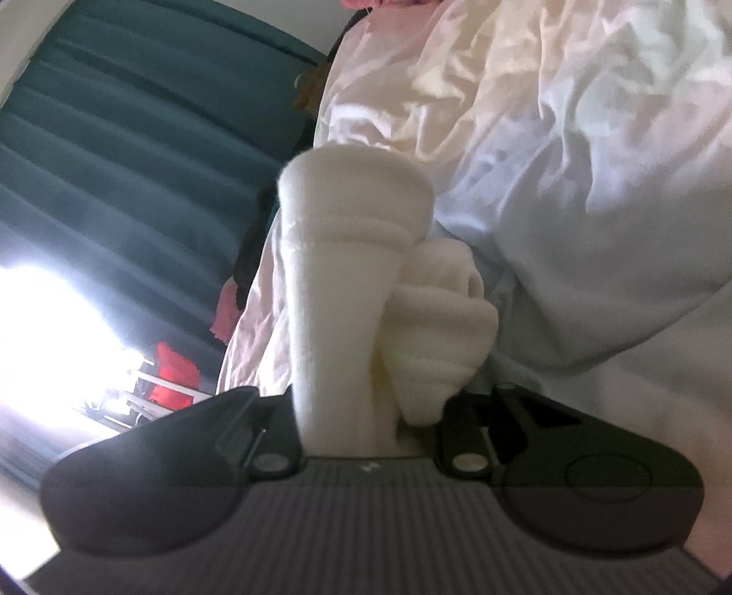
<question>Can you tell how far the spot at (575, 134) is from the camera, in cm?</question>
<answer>Its depth is about 15.9 cm.</answer>
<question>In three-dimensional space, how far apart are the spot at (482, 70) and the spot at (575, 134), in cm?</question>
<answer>Roughly 16.0 cm in a straight line.</answer>
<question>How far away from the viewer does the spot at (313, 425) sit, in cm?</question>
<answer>About 6.6 cm.</answer>
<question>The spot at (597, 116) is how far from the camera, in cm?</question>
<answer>It's 14.7 cm away.</answer>
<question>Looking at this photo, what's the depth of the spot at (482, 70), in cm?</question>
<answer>Estimated at 26.4 cm.</answer>
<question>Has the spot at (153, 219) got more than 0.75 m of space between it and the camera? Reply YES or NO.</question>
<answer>YES</answer>
